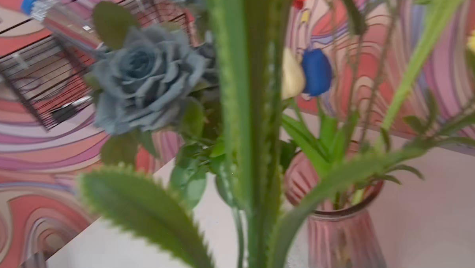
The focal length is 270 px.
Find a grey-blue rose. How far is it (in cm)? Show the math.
Pixel: (149, 74)
Endpoints: (149, 26), (158, 129)
Size in pixels = sqrt((158 - 149)**2 + (129 - 26)**2) = 103 px
Real size ~ 8.4 cm
Depth = focal length * real size / size in pixels = 270 * 8.4 / 103 = 22.0 cm
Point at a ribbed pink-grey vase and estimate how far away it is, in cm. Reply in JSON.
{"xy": [346, 261], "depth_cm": 30.4}
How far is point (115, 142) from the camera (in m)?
0.225
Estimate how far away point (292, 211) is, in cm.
7.5
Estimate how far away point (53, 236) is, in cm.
68.4
